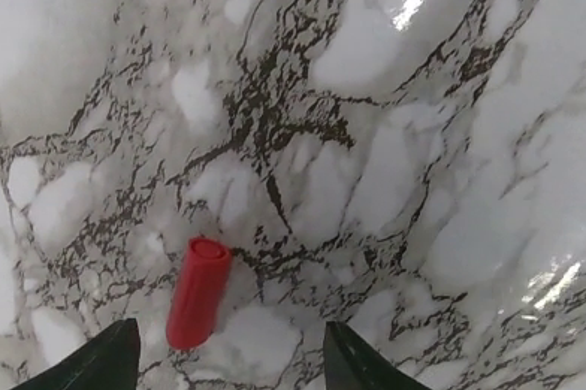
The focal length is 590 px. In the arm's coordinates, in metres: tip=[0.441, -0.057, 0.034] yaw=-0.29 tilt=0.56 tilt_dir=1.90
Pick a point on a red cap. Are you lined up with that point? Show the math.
Red cap: at (204, 275)
Where the gripper would land: (252, 307)
Gap right in the image ~ -0.011 m
Gap up in the image ~ 0.012 m
Image right, in the arm's axes = (cos(yaw), sin(yaw)) = (cos(-0.29), sin(-0.29)) = (0.958, -0.286)
Image up, in the arm's axes = (-sin(yaw), cos(yaw)) = (0.286, 0.958)
Move = gap right * image right + gap up * image up = -0.011 * (0.958, -0.286) + 0.012 * (0.286, 0.958) = (-0.007, 0.015) m
Target = tip + move = (0.441, -0.057) + (-0.007, 0.015) = (0.434, -0.042) m
Distance to move = sqrt((-0.007)**2 + 0.015**2) = 0.017 m
Lined up (within 0.02 m)? 0.017 < 0.02, so yes
